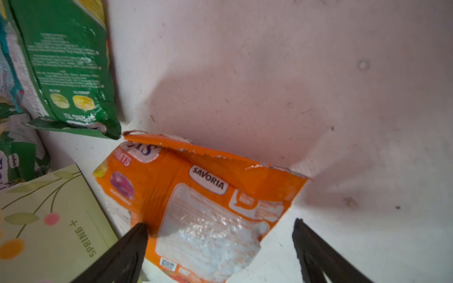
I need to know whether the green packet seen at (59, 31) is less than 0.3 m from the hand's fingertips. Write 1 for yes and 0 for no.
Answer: 1
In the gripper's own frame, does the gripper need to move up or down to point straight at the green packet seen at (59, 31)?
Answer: up
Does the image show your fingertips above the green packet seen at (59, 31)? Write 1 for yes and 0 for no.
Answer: 0
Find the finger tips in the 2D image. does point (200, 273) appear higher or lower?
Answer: lower
